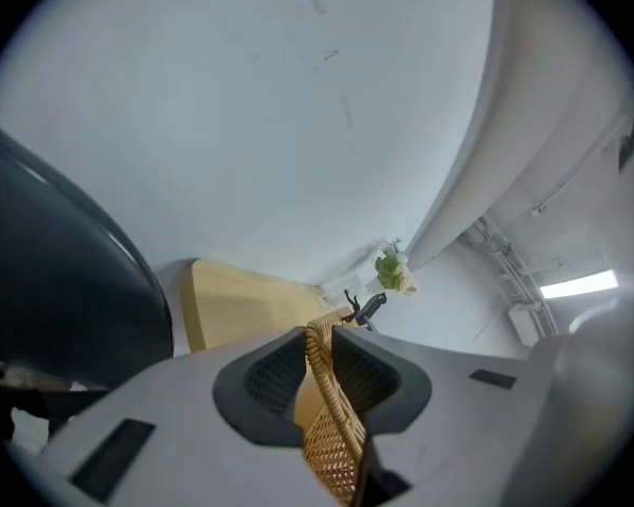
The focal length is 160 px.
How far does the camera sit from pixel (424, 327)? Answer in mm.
About 2457 mm.
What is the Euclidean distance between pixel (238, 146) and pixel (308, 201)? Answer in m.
Estimated: 0.119 m.
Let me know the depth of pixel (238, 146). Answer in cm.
Maybe 11.4 cm.
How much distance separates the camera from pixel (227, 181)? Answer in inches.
I'd say 5.2 in.
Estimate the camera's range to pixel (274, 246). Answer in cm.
Approximately 25.7 cm.
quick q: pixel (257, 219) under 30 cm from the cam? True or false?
True.
